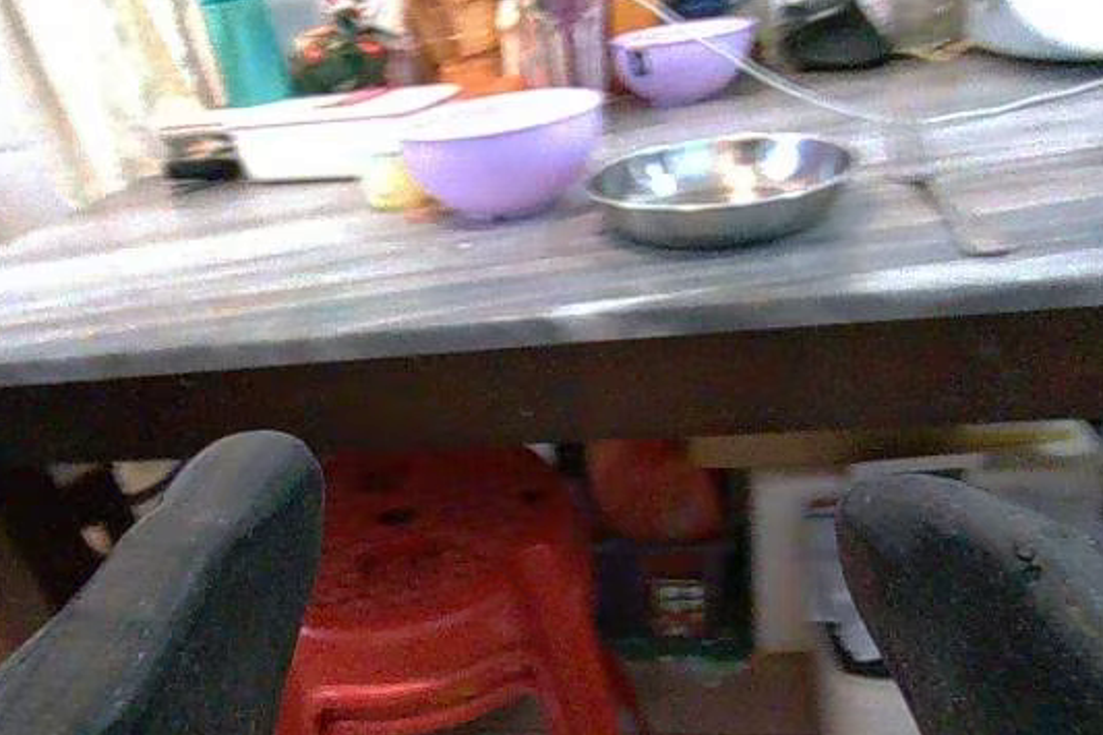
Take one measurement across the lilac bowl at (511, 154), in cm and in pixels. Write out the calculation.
Actual size ≈ 12.2 cm
Edge pixels: (409, 169), (597, 142)
Size in the image = √((597 - 409)² + (169 - 142)²) = 190 px
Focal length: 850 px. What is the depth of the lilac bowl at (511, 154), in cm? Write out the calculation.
Distance = focal length · actual size / size in the image = 850 · 12.2 / 190 = 54.6 cm
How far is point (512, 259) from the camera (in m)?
0.482
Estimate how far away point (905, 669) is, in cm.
9.1
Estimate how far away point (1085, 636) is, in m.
0.064
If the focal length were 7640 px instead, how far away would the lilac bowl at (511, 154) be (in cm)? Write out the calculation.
Distance = focal length · actual size / size in the image = 7640 · 12.2 / 190 = 490.6 cm
